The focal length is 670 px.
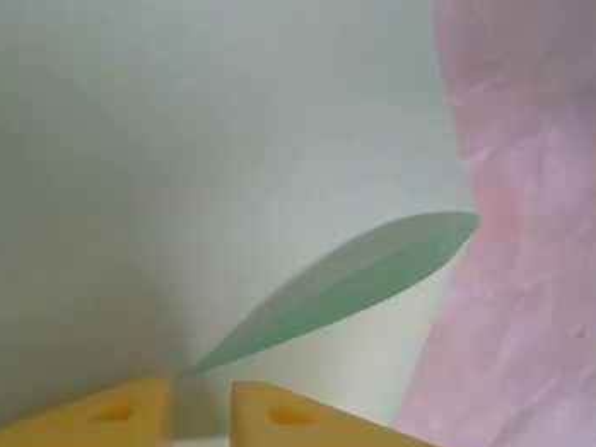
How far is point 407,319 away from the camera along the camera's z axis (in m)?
0.126

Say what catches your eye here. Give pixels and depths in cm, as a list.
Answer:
- paper (58, 58): 7.5 cm

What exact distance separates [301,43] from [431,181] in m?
0.039

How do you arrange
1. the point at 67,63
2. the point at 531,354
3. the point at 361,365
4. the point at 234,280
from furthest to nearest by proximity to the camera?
1. the point at 531,354
2. the point at 361,365
3. the point at 234,280
4. the point at 67,63

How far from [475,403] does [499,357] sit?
11 mm

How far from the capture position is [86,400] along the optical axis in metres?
0.081

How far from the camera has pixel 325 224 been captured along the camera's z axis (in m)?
0.106

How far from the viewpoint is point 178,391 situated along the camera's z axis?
0.097m

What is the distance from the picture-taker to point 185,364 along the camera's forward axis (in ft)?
0.318

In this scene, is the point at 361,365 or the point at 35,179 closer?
the point at 35,179

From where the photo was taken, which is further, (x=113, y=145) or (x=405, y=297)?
(x=405, y=297)

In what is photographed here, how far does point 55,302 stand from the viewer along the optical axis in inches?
3.24

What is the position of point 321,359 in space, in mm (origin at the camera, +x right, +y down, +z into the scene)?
(4, 22, 114)

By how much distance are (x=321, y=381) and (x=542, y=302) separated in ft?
0.205

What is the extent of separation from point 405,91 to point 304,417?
56 mm

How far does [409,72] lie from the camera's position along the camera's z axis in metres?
0.112

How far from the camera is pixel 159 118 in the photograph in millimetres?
85

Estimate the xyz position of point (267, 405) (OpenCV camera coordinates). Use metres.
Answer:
(-0.004, 0.022, 0.083)
